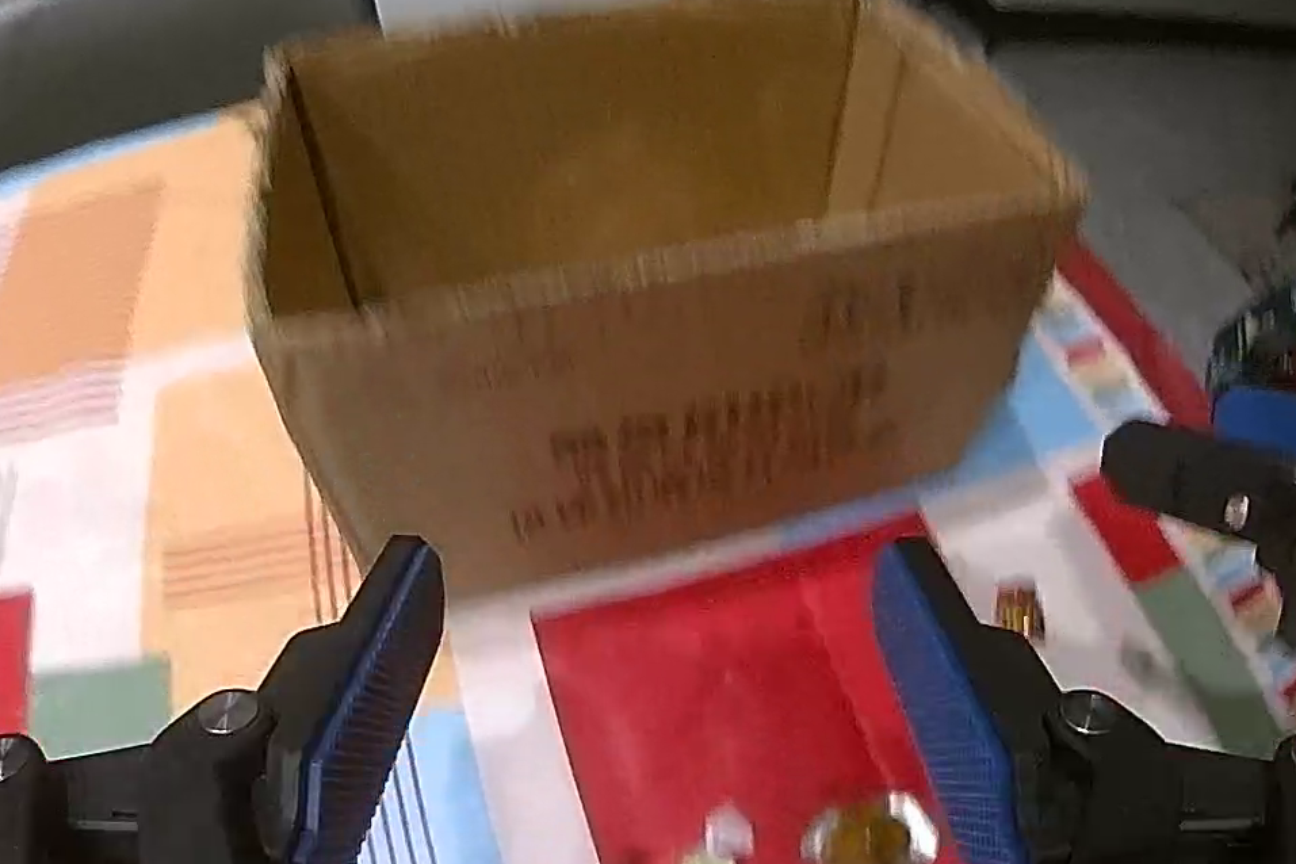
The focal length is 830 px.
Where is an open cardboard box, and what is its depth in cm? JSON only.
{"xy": [668, 420], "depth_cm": 23.4}
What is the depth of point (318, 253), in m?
0.28
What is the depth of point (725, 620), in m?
0.29
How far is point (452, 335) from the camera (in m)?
0.18
